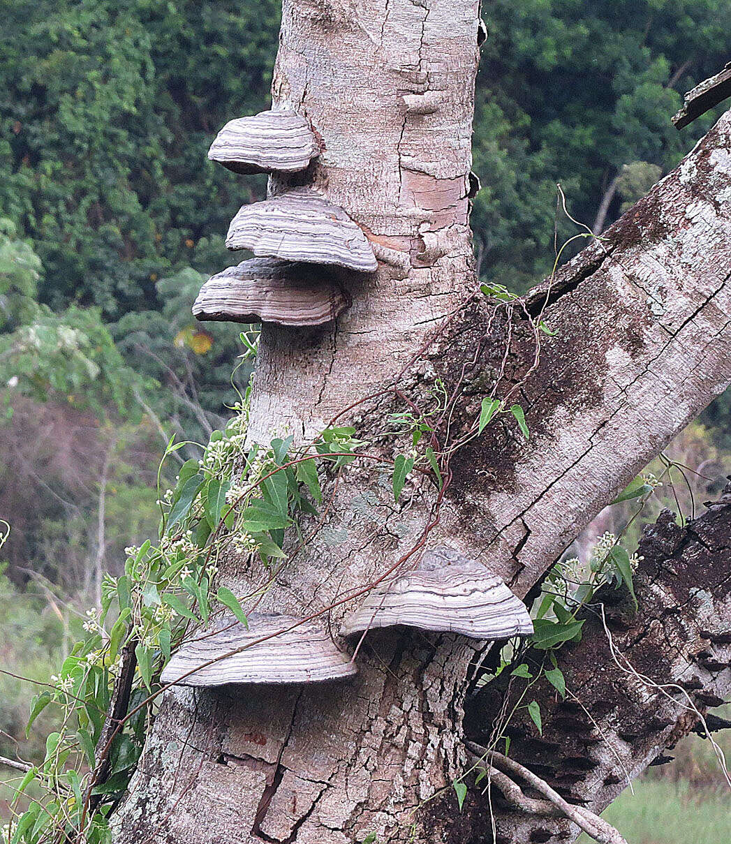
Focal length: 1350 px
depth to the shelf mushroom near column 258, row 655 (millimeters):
1115
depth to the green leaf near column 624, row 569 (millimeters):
1225
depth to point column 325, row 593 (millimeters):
1171
